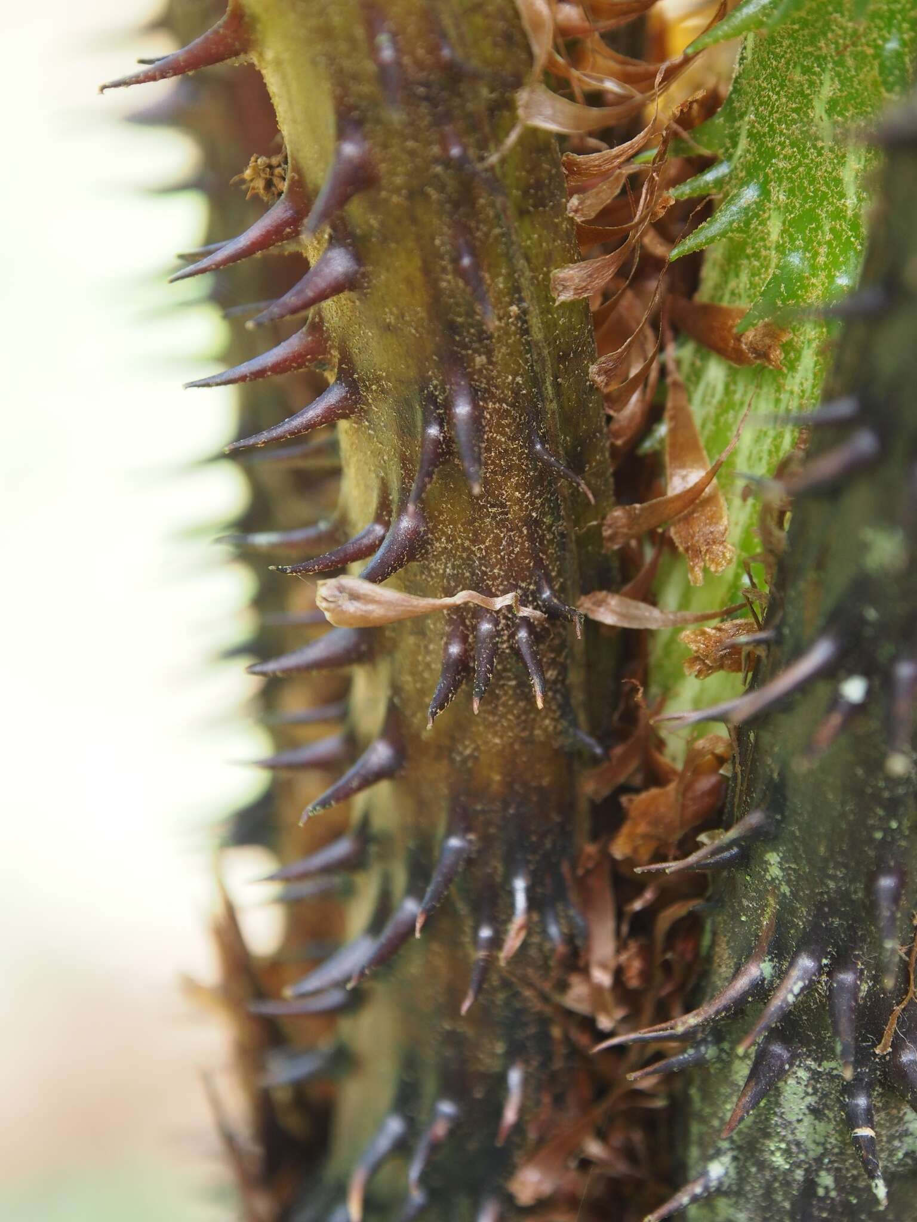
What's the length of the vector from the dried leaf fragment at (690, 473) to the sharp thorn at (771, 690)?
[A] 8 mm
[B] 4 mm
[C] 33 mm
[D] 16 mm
C
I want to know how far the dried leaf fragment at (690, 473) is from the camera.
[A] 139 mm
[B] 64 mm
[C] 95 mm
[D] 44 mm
A
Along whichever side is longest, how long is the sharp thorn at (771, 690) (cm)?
1.4 cm
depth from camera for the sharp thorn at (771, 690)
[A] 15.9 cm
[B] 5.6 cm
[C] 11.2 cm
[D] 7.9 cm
C
